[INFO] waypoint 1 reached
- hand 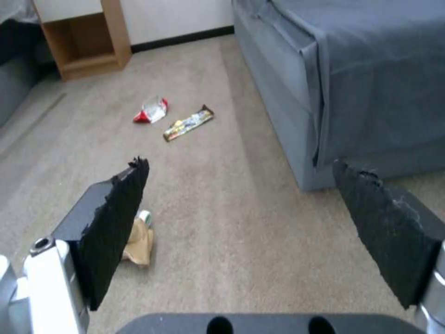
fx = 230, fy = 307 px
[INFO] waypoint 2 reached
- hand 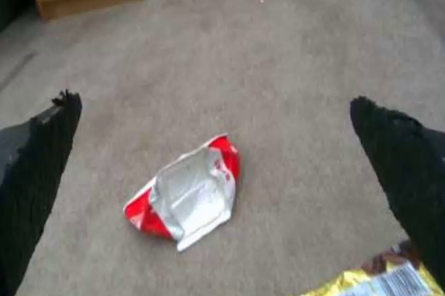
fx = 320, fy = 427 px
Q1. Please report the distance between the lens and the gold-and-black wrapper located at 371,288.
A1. approx. 28.4 cm

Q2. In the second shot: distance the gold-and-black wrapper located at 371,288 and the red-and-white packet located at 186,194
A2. approx. 19.9 cm

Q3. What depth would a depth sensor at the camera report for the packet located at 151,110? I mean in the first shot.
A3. approx. 96.6 cm

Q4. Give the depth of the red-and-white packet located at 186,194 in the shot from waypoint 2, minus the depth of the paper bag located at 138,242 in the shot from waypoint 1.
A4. -10.9 cm

